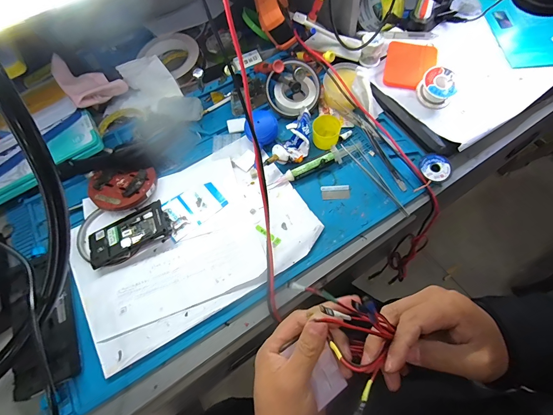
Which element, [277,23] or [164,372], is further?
[277,23]

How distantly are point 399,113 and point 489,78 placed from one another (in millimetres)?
163

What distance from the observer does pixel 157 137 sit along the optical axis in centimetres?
48.8

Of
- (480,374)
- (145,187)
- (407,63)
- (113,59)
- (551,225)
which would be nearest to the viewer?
(480,374)

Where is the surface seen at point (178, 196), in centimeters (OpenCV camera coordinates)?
(-13.7, -1.7, 44.8)

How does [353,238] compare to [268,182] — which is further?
[268,182]

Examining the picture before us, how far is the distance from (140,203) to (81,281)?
0.117m

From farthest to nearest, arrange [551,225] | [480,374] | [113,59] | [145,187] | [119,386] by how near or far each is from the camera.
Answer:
[551,225] > [113,59] > [145,187] > [119,386] > [480,374]

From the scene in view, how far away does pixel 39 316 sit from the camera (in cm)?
29.5

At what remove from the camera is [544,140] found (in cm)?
120.2

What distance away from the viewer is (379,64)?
1.635ft

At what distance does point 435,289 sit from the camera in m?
0.276

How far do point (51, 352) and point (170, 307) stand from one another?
0.406 ft

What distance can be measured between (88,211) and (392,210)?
417mm

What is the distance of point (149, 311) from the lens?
0.380 m

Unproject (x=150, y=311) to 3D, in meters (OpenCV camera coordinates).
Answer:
(-0.146, 0.120, 0.380)

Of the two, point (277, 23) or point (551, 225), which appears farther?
point (551, 225)

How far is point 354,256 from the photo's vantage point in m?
0.402

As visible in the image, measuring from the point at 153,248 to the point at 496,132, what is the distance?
1.679 ft

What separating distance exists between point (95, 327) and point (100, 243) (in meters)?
0.099

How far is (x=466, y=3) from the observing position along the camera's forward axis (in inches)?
20.14

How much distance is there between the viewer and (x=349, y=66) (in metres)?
0.482

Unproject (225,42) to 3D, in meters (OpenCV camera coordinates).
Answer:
(-0.091, -0.294, 0.547)
